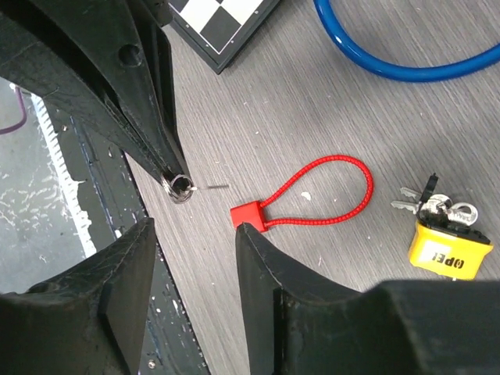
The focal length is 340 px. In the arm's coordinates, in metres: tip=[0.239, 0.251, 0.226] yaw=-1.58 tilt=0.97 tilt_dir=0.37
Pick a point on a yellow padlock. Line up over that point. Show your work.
Yellow padlock: pixel (449, 251)
Where the gripper would land: (301, 203)
Gap right in the image ≈ 0.119 m
Gap up in the image ≈ -0.033 m
Image right, in the arm's axes = (cos(yaw), sin(yaw)) = (cos(-1.58), sin(-1.58)) = (-0.009, -1.000)
Image up, in the arm's axes = (-sin(yaw), cos(yaw)) = (1.000, -0.009)
Move = gap right × image right + gap up × image up = 0.119 × (-0.009, -1.000) + (-0.033) × (1.000, -0.009) = (-0.034, -0.119) m
Goal = tip + move = (0.239, 0.251) + (-0.034, -0.119) = (0.205, 0.132) m
Length of the move = √((-0.034)² + (-0.119)²) = 0.124 m
Lined up to begin with (within 0.02 m)? 0.124 ≥ 0.02, so no
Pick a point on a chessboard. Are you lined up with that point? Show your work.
Chessboard: pixel (217, 23)
Where the gripper would land: (301, 203)
Gap right in the image ≈ -0.081 m
Gap up in the image ≈ 0.186 m
Image right, in the arm's axes = (cos(yaw), sin(yaw)) = (cos(-1.58), sin(-1.58)) = (-0.009, -1.000)
Image up, in the arm's axes = (-sin(yaw), cos(yaw)) = (1.000, -0.009)
Move = gap right × image right + gap up × image up = -0.081 × (-0.009, -1.000) + 0.186 × (1.000, -0.009) = (0.187, 0.079) m
Goal = tip + move = (0.239, 0.251) + (0.187, 0.079) = (0.426, 0.330) m
Length of the move = √(0.187² + 0.079²) = 0.203 m
Lined up (within 0.02 m)? 0.203 ≥ 0.02, so no
